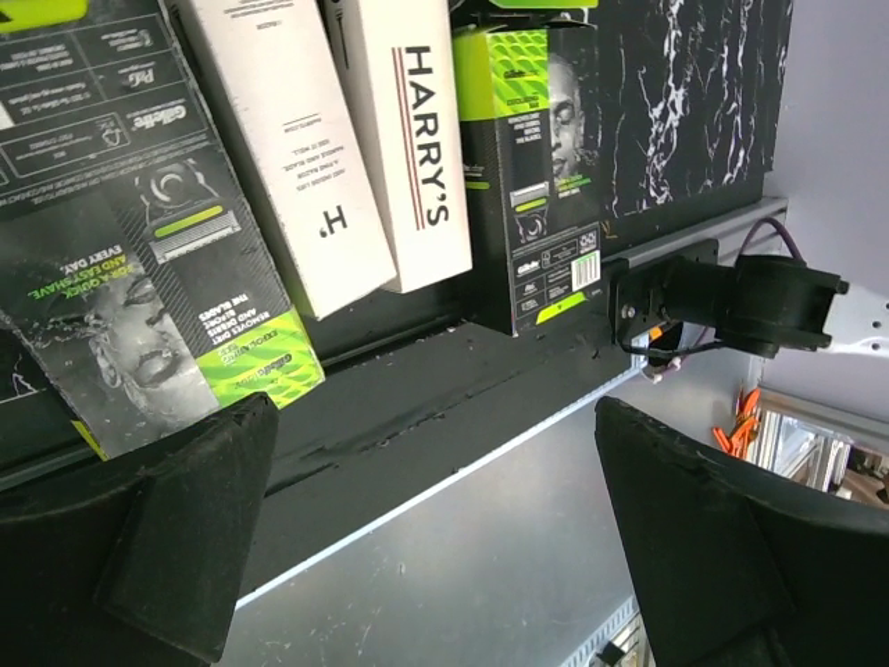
### Along the viewing direction, how far away is the slim white cardboard box near [260, 59], in centimeters? Digits only.
23.5

### Along the viewing direction, how far away is the black-and-green box near [525, 82], in centimeters? Digits only.
31.2

### What is the longest measurement of the black-and-green box near [525, 82], in centimeters? Digits only.
17.9

